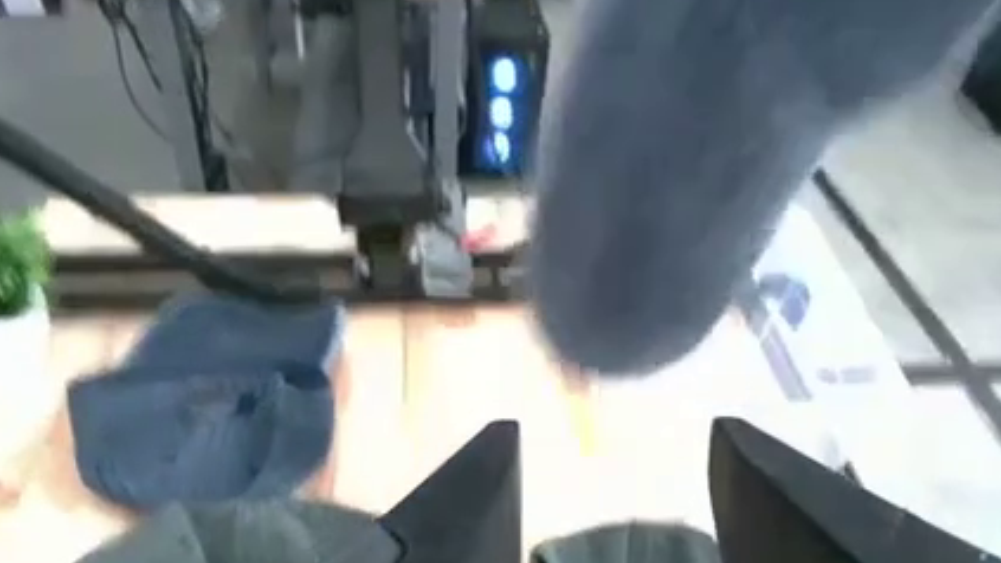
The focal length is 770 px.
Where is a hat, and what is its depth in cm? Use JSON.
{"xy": [207, 419], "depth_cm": 59.5}
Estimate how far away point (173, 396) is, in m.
0.605
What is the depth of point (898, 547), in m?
0.068
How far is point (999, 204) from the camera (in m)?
2.821
